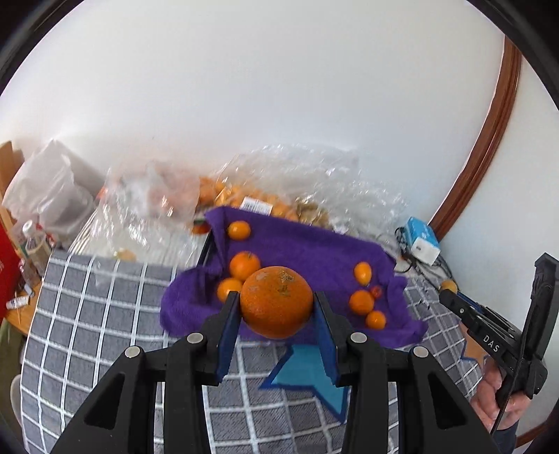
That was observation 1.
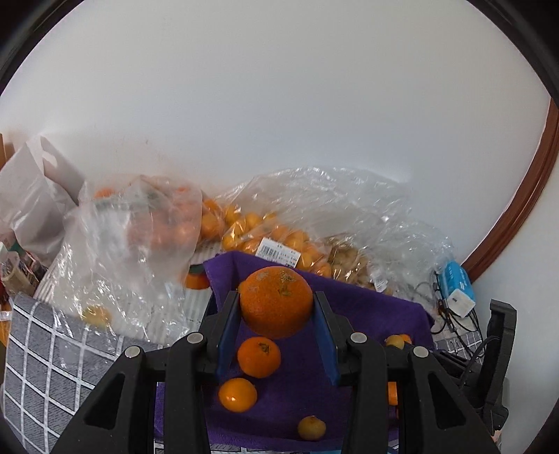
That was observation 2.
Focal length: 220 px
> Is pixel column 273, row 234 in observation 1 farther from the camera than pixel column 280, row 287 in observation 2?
yes
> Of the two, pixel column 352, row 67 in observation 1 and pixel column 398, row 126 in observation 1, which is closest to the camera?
pixel column 352, row 67 in observation 1
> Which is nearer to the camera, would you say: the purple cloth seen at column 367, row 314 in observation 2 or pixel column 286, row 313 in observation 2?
pixel column 286, row 313 in observation 2
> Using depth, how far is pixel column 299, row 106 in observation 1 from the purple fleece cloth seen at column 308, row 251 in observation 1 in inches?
11.4 inches
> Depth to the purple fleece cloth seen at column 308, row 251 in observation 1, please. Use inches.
15.1 inches
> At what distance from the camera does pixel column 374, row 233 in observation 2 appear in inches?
13.4 inches
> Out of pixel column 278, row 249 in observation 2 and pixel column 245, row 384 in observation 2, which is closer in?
pixel column 245, row 384 in observation 2
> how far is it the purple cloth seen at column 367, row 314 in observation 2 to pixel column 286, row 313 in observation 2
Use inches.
9.3 inches
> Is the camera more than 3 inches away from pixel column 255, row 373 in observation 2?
yes
